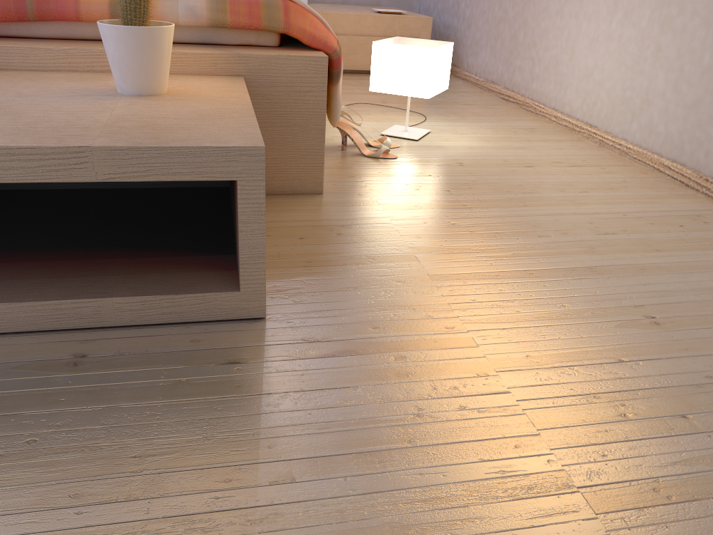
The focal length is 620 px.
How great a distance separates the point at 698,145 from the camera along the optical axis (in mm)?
1921

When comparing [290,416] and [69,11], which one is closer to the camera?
[290,416]

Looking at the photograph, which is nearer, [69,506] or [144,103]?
[69,506]

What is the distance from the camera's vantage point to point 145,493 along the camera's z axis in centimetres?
71

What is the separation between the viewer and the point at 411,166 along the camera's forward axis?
6.47 feet

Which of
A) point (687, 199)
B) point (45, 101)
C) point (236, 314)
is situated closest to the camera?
point (236, 314)

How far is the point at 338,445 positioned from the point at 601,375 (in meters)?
0.45

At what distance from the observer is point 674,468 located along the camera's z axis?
0.80m

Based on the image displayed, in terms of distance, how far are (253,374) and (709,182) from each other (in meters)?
1.59

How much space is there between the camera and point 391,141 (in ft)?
7.34

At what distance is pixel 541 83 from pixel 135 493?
2621mm

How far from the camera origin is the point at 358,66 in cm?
360

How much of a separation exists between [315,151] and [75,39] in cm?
65

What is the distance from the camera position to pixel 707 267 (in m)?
1.39

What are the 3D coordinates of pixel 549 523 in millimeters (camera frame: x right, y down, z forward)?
(220, 293, 707)

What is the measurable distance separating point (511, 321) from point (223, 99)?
2.33 feet

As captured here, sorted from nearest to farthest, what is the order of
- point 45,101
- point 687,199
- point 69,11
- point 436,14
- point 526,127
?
point 45,101 → point 69,11 → point 687,199 → point 526,127 → point 436,14

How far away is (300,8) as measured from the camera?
161 cm

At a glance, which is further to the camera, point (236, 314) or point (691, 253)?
point (691, 253)

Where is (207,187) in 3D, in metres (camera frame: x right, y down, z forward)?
(-0.36, -0.20, 1.51)

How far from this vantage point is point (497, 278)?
127cm

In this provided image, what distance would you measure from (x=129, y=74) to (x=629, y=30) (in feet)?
5.94

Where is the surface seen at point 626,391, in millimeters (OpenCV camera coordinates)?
(413, 189, 945)
